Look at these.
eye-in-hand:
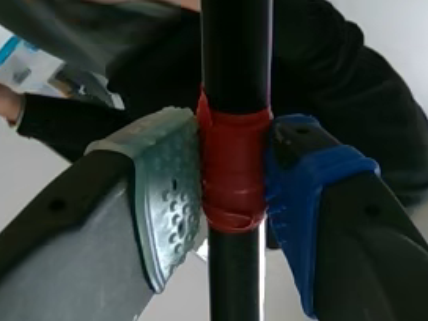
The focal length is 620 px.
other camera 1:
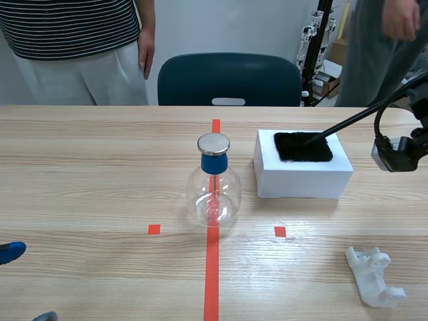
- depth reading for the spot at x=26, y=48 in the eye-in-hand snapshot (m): 2.2
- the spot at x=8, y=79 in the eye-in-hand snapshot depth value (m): 2.2
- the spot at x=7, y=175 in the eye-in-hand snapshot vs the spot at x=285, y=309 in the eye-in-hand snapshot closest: spot at x=7, y=175 in the eye-in-hand snapshot
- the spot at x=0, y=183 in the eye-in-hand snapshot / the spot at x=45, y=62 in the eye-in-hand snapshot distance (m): 0.4
